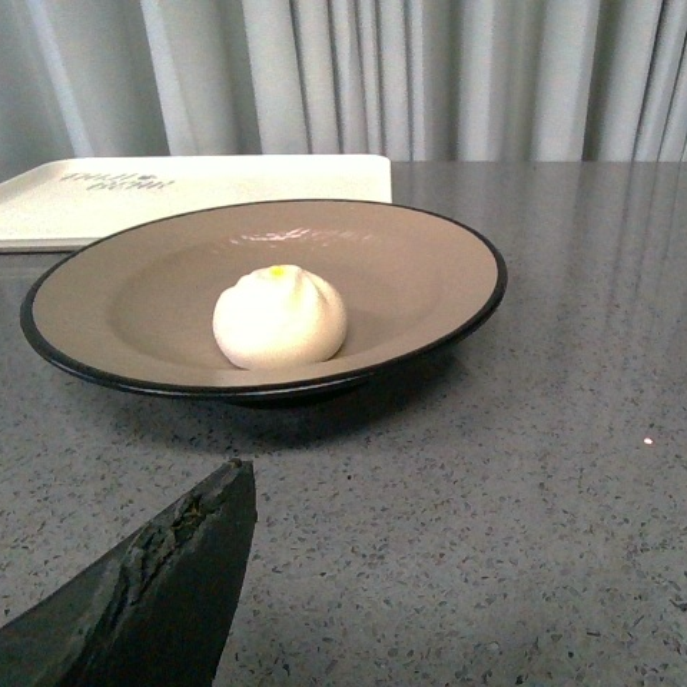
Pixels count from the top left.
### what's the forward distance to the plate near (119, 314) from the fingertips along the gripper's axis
Roughly 17.5 centimeters.

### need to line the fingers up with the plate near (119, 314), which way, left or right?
Left.

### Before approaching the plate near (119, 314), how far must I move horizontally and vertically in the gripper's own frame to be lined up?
Left 16.1 centimeters, down 5.5 centimeters.

